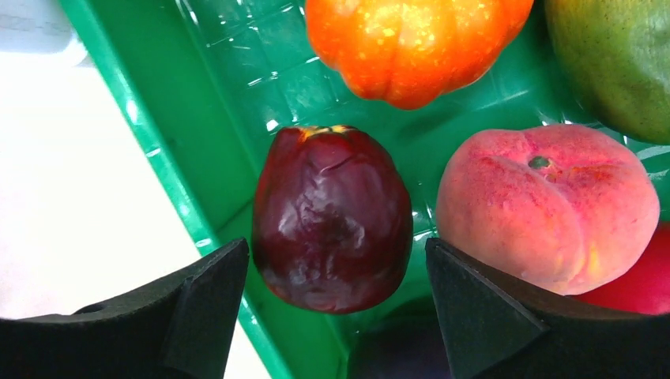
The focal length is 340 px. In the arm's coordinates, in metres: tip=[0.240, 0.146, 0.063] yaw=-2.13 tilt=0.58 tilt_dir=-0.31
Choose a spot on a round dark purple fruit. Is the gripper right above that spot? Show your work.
Round dark purple fruit: pixel (331, 229)
Spot straight below the gripper: (336, 254)
Offset right in the picture ≈ 0.001 m
Offset up in the picture ≈ 0.019 m
Picture right, in the arm's axes = (cos(yaw), sin(yaw)) = (cos(-2.13), sin(-2.13)) = (-0.531, -0.848)
Picture up, in the arm's axes = (-sin(yaw), cos(yaw)) = (0.848, -0.531)
Move = offset right * picture right + offset up * picture up = 0.001 * (-0.531, -0.848) + 0.019 * (0.848, -0.531) = (0.016, -0.011) m
Goal = tip + move = (0.240, 0.146) + (0.016, -0.011) = (0.256, 0.135) m
Distance to move = sqrt(0.016^2 + (-0.011)^2) = 0.019 m
Lined up (within 0.02 m)? 0.019 < 0.02, so yes
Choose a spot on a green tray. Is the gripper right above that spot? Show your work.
Green tray: pixel (217, 78)
Spot straight below the gripper: (336, 254)
Offset right in the picture ≈ -0.070 m
Offset up in the picture ≈ 0.076 m
Picture right, in the arm's axes = (cos(yaw), sin(yaw)) = (cos(-2.13), sin(-2.13)) = (-0.531, -0.848)
Picture up, in the arm's axes = (-sin(yaw), cos(yaw)) = (0.848, -0.531)
Move = offset right * picture right + offset up * picture up = -0.070 * (-0.531, -0.848) + 0.076 * (0.848, -0.531) = (0.102, 0.019) m
Goal = tip + move = (0.240, 0.146) + (0.102, 0.019) = (0.342, 0.165) m
Distance to move = sqrt(0.102^2 + 0.019^2) = 0.104 m
Lined up (within 0.02 m)? 0.104 >= 0.02, so no
